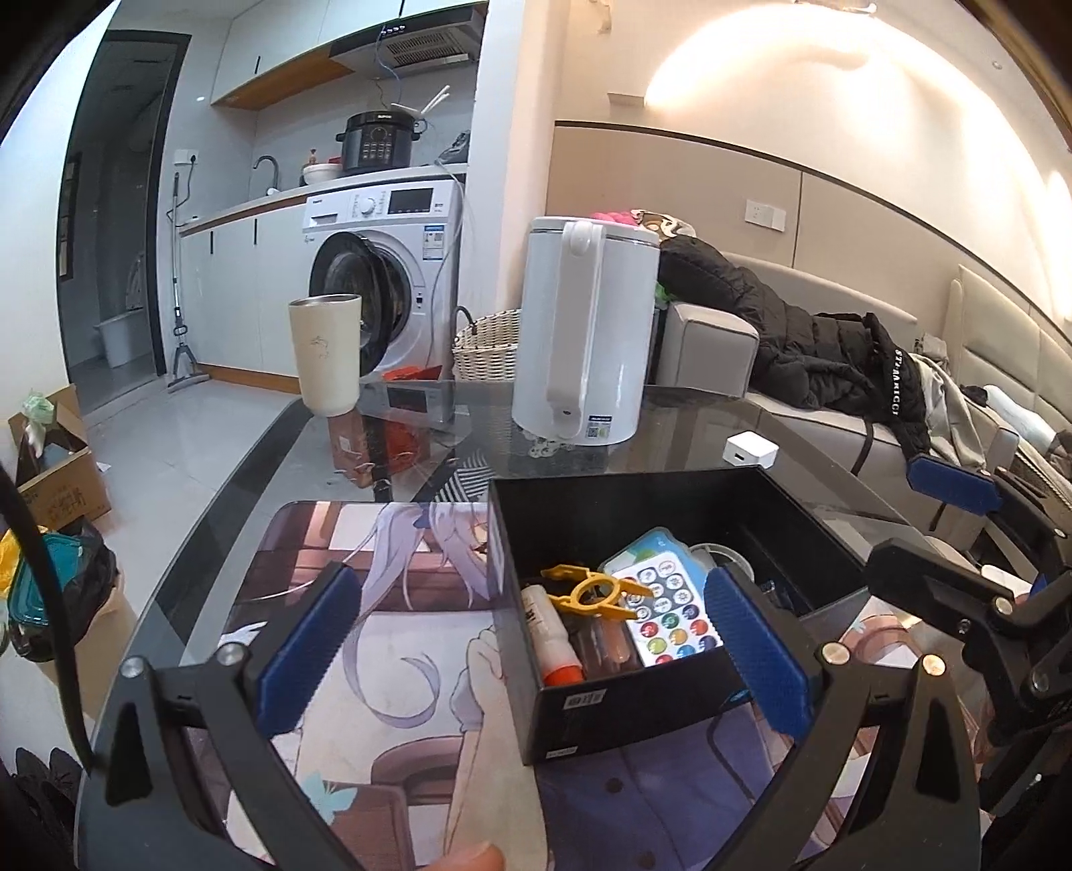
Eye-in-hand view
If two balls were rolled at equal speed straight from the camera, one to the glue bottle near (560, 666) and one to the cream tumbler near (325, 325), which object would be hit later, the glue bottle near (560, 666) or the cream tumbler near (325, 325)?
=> the cream tumbler
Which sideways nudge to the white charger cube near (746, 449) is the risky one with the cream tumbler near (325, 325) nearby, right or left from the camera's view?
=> left
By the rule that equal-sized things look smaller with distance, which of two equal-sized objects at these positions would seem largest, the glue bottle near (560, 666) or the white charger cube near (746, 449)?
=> the glue bottle
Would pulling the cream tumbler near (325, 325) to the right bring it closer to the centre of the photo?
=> yes
